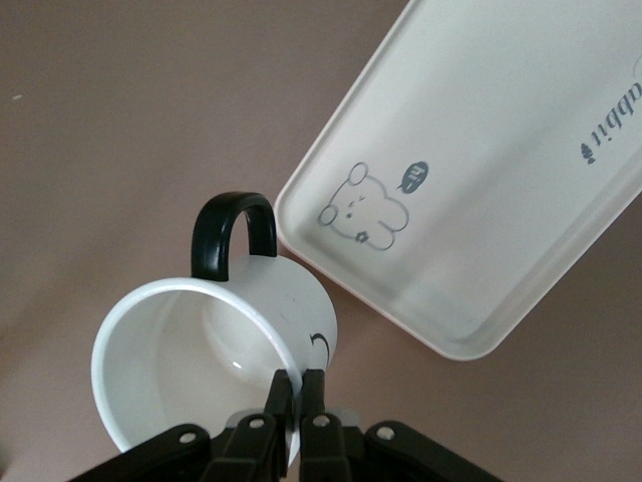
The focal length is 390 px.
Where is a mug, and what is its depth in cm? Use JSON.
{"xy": [191, 350], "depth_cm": 20.8}
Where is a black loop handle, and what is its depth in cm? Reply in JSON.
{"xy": [217, 216], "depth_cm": 15.2}
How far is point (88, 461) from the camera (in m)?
0.401
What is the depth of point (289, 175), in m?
0.316
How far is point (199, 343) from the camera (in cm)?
21.5
